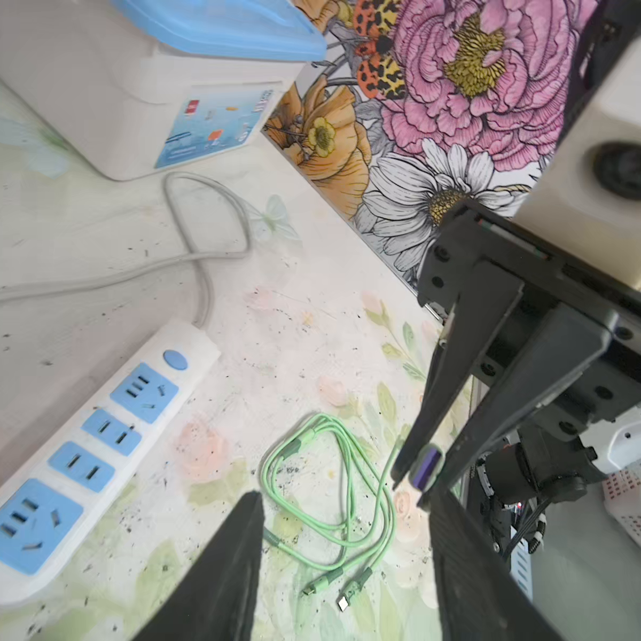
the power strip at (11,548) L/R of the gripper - Left
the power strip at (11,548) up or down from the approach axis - Down
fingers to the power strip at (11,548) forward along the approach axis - 5 cm
